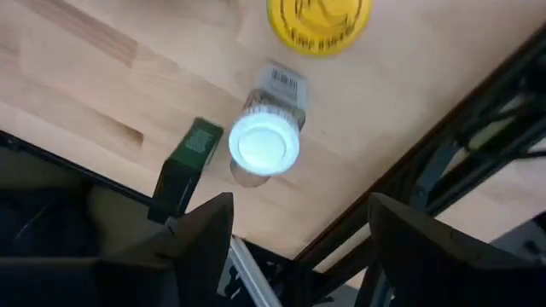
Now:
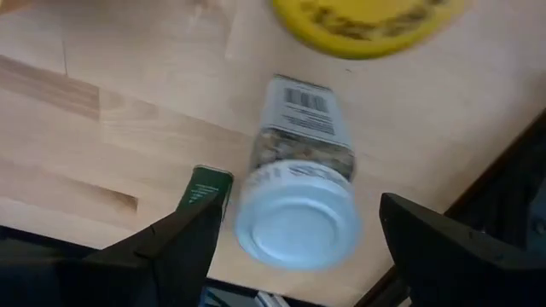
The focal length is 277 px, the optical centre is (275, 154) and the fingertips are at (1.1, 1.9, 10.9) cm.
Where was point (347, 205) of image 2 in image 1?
[294, 135]
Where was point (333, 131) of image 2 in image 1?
[296, 100]
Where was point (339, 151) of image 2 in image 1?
[297, 108]
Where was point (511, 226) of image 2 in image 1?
[404, 192]
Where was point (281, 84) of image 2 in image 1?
[271, 66]
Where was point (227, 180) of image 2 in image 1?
[219, 131]
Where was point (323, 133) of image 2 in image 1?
[290, 99]
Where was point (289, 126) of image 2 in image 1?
[271, 90]
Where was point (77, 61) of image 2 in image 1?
[127, 21]
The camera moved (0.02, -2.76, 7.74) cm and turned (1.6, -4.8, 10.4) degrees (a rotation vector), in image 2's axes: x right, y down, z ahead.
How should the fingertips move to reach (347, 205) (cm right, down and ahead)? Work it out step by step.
In image 1: (294, 135)
Lens distortion: small
Without the rotation = (294, 135) rotated by (-1.6, 4.8, -10.4) degrees = (314, 137)
Parallax in y = 137 - 205 = -68 px
Pixels from centre = 137 - 154 = -17 px
Depth = (focal length · move down - pixels from centre · move ahead) / parallax = (277 · (-2.76) - (-17) · 7.74) / (-68) = (-764.52 - (-131.58)) / (-68) = -632.94 / (-68) = 9.3 cm
Right of the camera = (x - centre x) · depth / focal length = (347 - 275) · 9.3 / 277 = 2.4 cm
Down from the camera = (y - centre y) · depth / focal length = (205 - 154) · 9.3 / 277 = 1.7 cm
From the fingertips = (right, down, depth) - fingertips = (2.4, 1.7, 9.3) - (1.1, 1.9, 10.9) = (1.3, -0.2, -1.6) cm
Between the fingers? yes
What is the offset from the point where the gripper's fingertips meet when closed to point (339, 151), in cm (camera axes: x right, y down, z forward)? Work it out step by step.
In image 1: (297, 108)
Lens distortion: small
Without the rotation = (297, 108) rotated by (-1.6, 4.8, -10.4) degrees = (312, 110)
Parallax in y = 110 - 151 = -41 px
Pixels from centre = 110 - 154 = -44 px
Depth = (focal length · move down - pixels from centre · move ahead) / parallax = (277 · (-2.76) - (-44) · 7.74) / (-41) = (-764.52 - (-340.56)) / (-41) = -423.96 / (-41) = 10.3 cm
Right of the camera = (x - centre x) · depth / focal length = (339 - 275) · 10.3 / 277 = 2.4 cm
Down from the camera = (y - centre y) · depth / focal length = (151 - 154) · 10.3 / 277 = -0.1 cm
From the fingertips = (right, down, depth) - fingertips = (2.4, -0.1, 10.3) - (1.1, 1.9, 10.9) = (1.3, -2.0, -0.6) cm
Between the fingers? no
